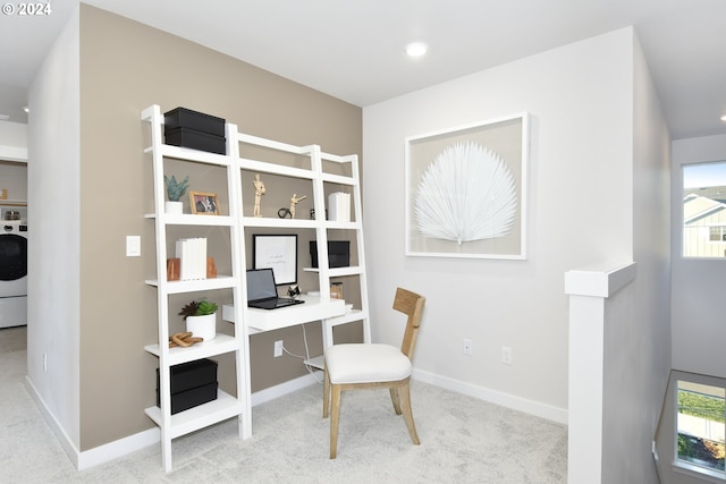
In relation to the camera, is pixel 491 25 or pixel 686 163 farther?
pixel 686 163

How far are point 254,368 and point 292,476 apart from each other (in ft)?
3.32

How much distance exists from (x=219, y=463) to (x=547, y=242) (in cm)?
244

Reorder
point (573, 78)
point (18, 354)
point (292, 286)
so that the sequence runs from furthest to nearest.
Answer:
point (18, 354) → point (292, 286) → point (573, 78)

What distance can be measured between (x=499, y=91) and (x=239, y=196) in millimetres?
2020

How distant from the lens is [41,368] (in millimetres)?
2803

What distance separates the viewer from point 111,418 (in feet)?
7.20

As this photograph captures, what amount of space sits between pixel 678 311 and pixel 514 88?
12.6 ft

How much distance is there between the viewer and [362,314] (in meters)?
3.24

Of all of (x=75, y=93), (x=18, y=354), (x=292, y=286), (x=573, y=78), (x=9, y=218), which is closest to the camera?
(x=75, y=93)

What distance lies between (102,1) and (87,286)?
1.51 metres

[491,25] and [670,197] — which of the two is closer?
[491,25]

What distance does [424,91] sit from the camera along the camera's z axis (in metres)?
3.35

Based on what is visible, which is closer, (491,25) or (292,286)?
(491,25)

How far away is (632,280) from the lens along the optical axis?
2115mm

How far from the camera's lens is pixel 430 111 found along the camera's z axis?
10.9 ft

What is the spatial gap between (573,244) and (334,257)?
173 centimetres

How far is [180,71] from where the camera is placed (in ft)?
8.20

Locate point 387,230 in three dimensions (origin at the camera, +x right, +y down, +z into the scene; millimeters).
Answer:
(226, -105, 3645)

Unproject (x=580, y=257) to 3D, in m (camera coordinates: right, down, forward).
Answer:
(1.41, 0.10, 2.56)

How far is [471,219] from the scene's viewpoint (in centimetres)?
304

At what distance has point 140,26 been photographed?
7.56 feet

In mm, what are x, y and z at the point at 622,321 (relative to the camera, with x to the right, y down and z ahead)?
(1182, 362, 1797)
